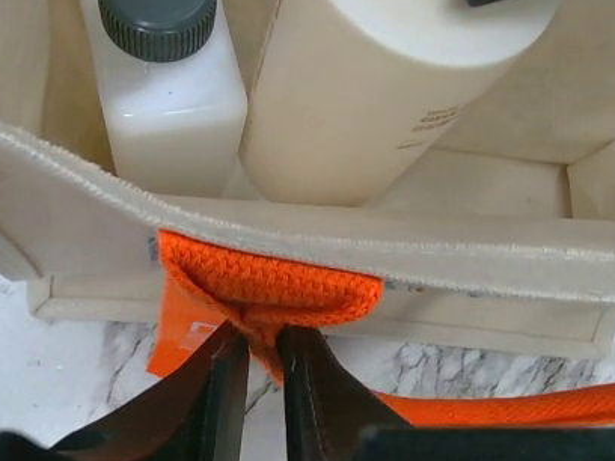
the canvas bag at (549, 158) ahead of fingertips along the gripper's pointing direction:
0.203 m.
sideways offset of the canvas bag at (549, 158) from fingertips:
Right: 0.170 m.
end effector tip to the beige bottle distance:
0.072 m.
